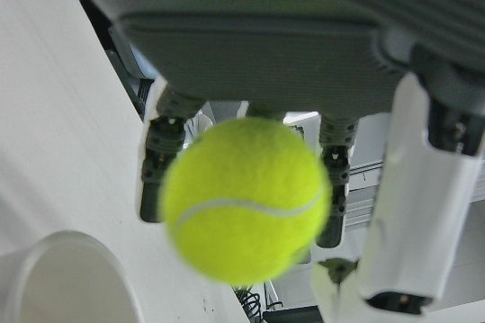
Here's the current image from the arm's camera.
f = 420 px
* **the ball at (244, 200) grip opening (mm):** 53
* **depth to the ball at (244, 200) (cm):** 11.8
